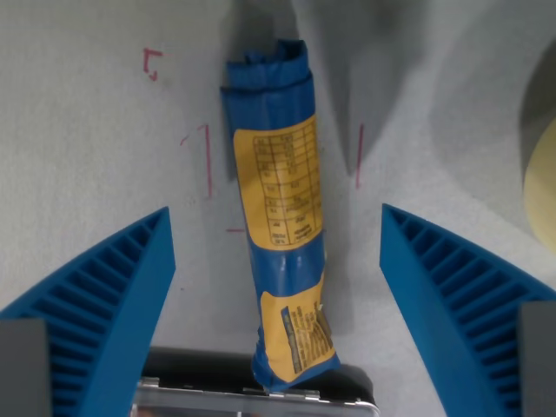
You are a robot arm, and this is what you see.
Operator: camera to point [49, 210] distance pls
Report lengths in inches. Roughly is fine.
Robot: roughly 9 inches
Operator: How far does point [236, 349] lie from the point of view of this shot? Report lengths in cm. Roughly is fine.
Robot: roughly 27 centimetres
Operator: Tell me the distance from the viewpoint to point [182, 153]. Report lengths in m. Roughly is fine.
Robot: roughly 0.22 metres
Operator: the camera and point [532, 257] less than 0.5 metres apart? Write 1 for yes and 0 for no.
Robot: 1
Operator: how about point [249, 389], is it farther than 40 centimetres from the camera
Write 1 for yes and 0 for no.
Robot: 0
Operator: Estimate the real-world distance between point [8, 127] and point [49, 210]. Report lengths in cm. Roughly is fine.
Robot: roughly 4 centimetres
